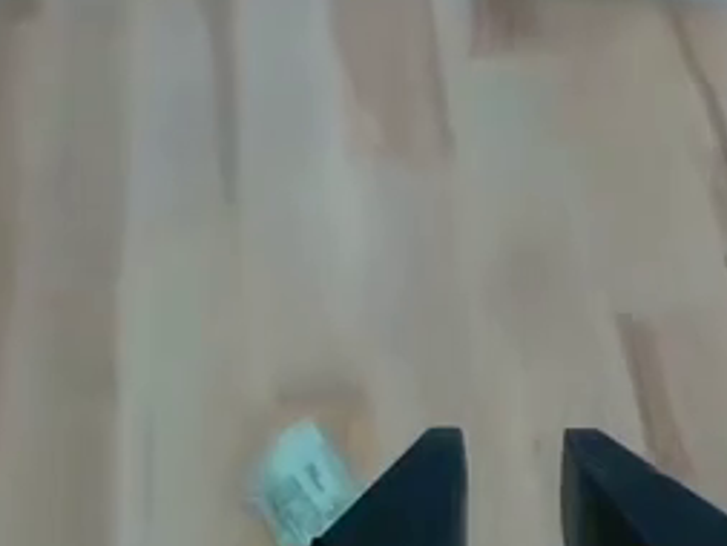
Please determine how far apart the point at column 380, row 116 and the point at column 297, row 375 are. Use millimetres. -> 116 millimetres.
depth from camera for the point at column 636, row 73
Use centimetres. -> 37.2 centimetres.
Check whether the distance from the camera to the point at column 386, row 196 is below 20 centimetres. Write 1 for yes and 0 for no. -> 0
